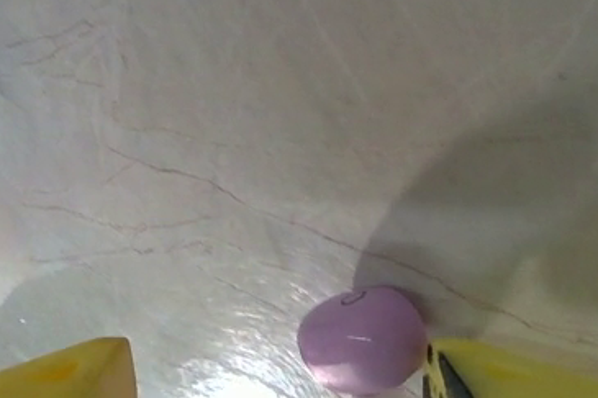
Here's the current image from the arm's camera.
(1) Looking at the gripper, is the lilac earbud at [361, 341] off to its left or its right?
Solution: right
